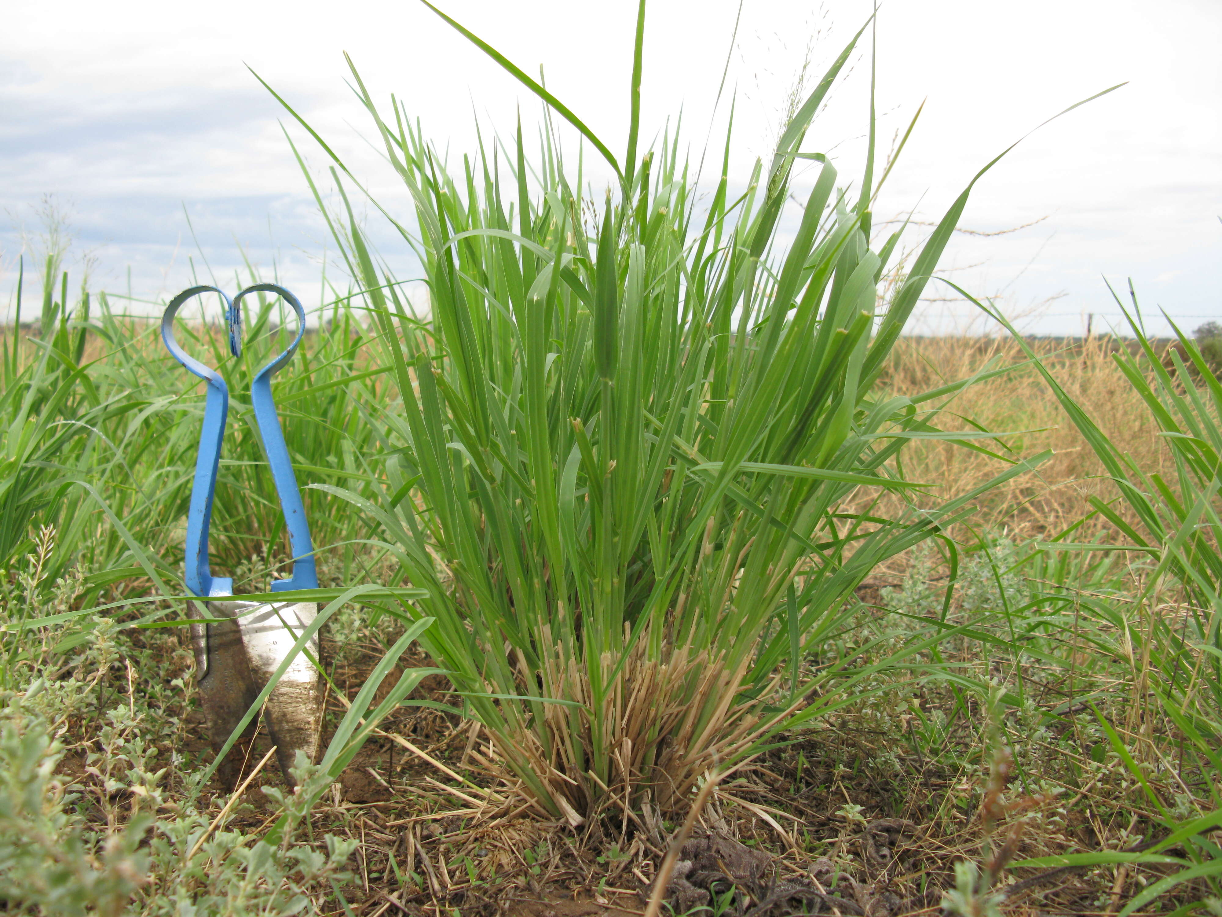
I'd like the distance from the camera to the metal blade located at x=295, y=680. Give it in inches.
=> 22.5 inches.
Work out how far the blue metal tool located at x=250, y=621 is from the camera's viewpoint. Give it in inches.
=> 22.3 inches.
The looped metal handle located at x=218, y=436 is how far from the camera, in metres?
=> 0.580 metres.
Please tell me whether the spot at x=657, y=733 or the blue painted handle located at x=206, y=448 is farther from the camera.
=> The blue painted handle located at x=206, y=448.
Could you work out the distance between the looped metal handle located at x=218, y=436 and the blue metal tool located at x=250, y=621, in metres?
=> 0.122 metres.
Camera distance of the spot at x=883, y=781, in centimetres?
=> 57.2 centimetres.
